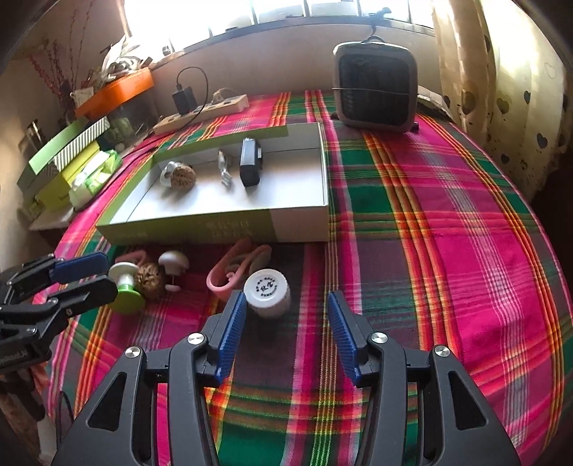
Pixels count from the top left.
The actual distance between point (x=109, y=207) and point (x=232, y=309) is close to 0.215 m.
Of point (x=109, y=207) and point (x=439, y=144), the one sitting further away is point (x=439, y=144).
Point (x=251, y=114) lies at roughly 0.392 m from the camera.
From the lens, point (x=278, y=173) is about 0.226 m away.
The camera is separated from point (x=232, y=309) by 0.098 m.
The estimated depth of point (x=345, y=205) from the camera is 0.183 m.
The direct distance between point (x=439, y=144) and point (x=251, y=114) works out to 0.347 m.
